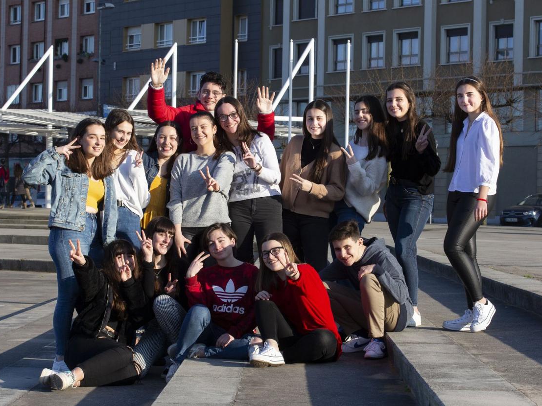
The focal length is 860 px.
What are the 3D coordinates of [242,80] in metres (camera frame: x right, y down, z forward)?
(-1.60, -6.78, 47.52)

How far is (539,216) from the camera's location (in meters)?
34.3

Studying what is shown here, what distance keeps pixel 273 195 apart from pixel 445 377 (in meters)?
2.49

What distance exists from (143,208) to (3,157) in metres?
55.6

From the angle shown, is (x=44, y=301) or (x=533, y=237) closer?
(x=44, y=301)

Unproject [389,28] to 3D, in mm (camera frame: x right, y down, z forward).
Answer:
(6030, -8885, 43664)

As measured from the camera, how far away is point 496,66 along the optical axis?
128 ft

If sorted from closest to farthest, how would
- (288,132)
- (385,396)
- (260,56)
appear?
(385,396) < (288,132) < (260,56)

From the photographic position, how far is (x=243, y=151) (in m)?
6.42

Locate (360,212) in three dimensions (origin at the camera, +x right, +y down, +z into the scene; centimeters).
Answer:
(70, 7, 671)

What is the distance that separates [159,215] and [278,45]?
137 ft

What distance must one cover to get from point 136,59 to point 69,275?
48135mm

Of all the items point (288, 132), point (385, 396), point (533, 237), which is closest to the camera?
point (385, 396)

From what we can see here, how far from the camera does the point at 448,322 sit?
21.1 ft

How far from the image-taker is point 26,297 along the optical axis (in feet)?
36.4

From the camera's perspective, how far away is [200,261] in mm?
6174

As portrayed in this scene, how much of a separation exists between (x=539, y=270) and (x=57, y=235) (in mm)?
6680

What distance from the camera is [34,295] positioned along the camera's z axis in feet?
37.2

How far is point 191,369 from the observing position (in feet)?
17.7

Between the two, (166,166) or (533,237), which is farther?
(533,237)

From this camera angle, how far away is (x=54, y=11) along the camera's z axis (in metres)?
59.9

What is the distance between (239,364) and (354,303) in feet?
3.49

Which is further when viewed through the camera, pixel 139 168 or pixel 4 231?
pixel 4 231
